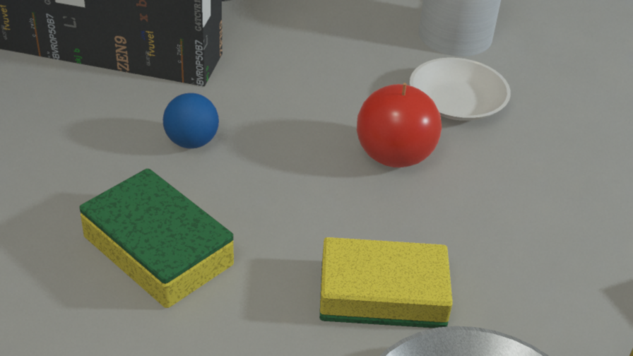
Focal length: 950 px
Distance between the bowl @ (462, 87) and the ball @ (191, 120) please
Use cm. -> ~25.5 cm
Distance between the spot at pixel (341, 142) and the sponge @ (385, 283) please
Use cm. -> ~18.3 cm
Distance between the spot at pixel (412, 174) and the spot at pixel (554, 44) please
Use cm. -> ~25.0 cm
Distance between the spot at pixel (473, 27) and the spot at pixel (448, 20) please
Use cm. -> ~2.5 cm
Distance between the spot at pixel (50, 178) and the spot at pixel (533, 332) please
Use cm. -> ~37.9 cm
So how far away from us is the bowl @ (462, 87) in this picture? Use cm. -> ~84.6 cm
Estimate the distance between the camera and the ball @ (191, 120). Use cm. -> ~73.8 cm
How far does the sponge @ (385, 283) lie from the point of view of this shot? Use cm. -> ~63.5 cm
